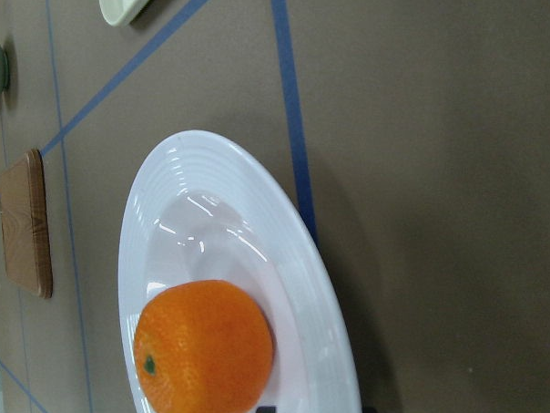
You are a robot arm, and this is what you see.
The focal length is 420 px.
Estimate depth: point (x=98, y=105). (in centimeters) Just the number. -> 40.4
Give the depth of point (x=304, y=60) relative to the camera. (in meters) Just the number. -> 0.194
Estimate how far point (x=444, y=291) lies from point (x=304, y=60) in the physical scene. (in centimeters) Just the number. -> 11.7
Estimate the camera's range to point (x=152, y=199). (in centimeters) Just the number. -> 25.4
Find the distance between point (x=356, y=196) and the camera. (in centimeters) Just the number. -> 17.7
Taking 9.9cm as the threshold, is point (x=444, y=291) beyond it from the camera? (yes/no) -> yes
